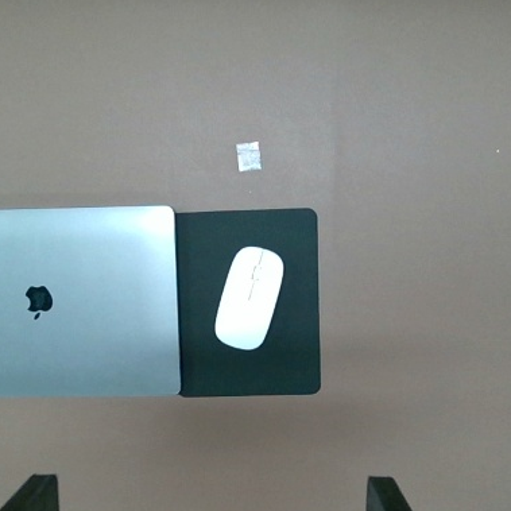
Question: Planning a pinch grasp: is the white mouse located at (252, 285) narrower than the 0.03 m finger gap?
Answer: No.

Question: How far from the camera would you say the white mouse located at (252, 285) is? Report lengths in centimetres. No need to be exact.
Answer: Roughly 57 cm.

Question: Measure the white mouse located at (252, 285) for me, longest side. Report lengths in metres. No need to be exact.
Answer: It comes to about 0.11 m.

